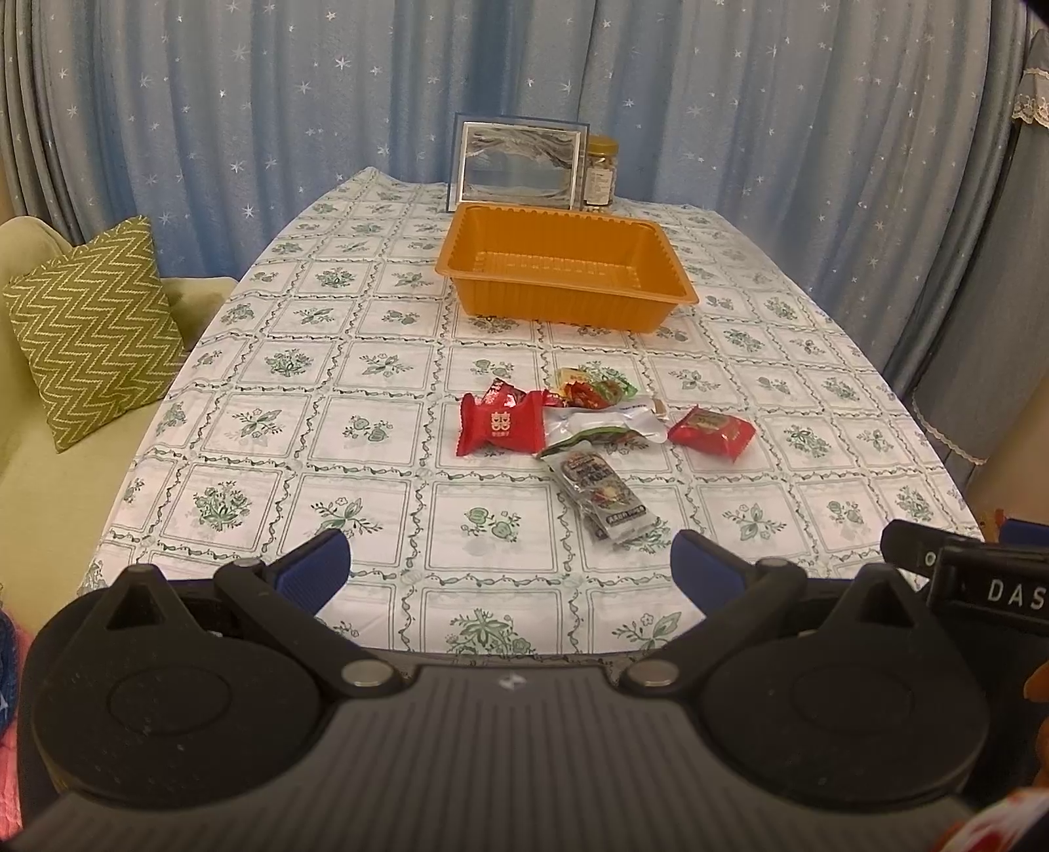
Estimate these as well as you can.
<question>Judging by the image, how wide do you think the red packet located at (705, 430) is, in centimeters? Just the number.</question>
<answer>3.4</answer>
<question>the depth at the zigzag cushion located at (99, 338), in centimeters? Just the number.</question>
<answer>70.5</answer>
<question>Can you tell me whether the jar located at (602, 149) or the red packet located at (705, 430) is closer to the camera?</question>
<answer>red packet</answer>
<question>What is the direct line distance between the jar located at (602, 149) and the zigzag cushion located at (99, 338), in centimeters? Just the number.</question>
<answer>101.8</answer>
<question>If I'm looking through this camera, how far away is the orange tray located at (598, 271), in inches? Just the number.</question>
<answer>24.5</answer>
